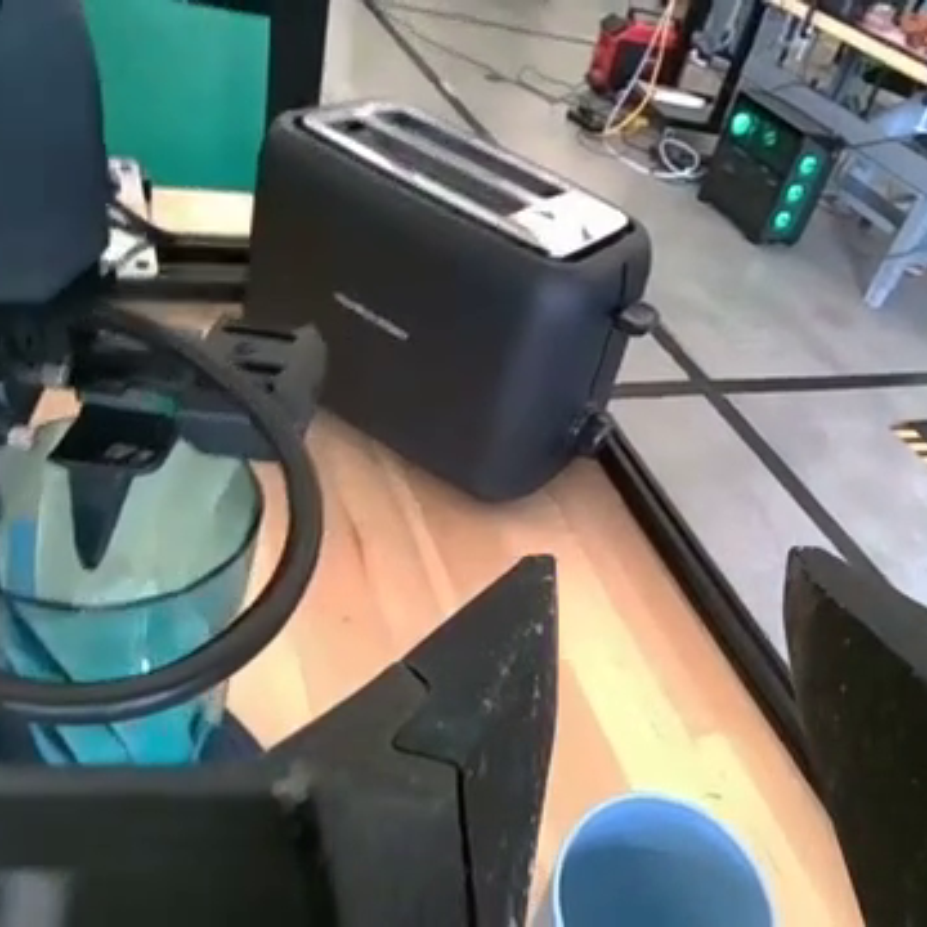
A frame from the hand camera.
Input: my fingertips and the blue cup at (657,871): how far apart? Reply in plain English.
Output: It's 0.237 m.
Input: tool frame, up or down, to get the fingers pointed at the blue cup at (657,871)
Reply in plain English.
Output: It's down.
